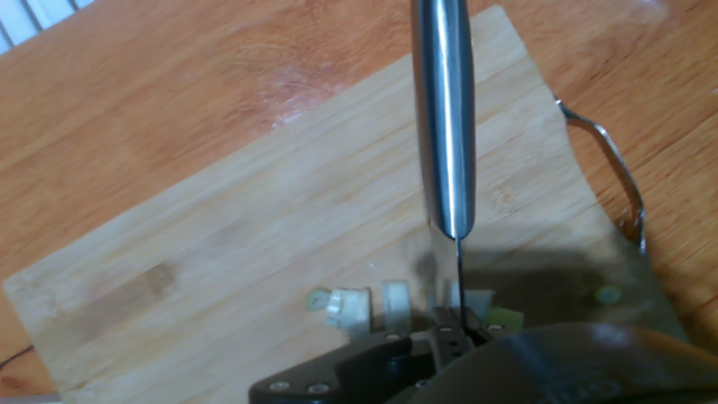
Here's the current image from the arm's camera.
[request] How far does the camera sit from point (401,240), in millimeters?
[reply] I'd say 298 mm.
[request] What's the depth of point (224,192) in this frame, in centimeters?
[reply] Roughly 29.8 cm from the viewpoint.
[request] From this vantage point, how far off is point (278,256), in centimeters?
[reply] Approximately 29.6 cm.
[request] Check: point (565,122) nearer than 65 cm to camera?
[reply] yes
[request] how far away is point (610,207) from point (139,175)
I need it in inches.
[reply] roughly 11.4 in
